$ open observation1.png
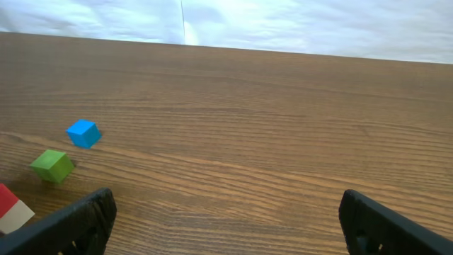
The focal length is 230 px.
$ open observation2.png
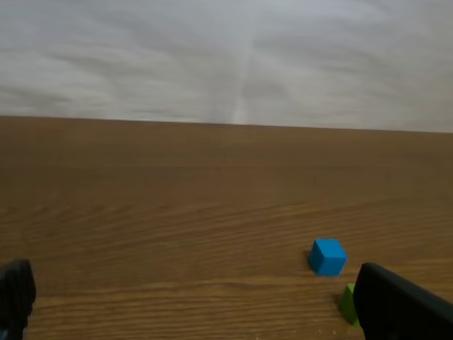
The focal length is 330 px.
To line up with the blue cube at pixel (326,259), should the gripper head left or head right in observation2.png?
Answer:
Right.
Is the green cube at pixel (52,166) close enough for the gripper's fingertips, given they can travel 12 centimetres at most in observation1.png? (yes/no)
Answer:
No.
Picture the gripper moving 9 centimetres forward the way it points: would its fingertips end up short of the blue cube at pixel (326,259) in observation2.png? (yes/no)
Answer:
Yes.
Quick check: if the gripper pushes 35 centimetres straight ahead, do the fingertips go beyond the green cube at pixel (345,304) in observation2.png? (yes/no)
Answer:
Yes.
